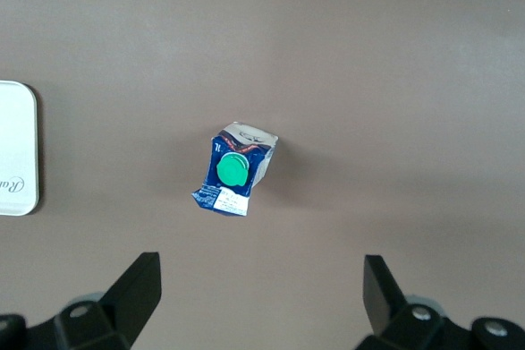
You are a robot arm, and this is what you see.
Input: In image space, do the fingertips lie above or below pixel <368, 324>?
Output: above
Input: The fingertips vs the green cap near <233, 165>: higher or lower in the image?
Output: lower
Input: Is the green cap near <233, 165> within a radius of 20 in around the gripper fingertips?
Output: yes
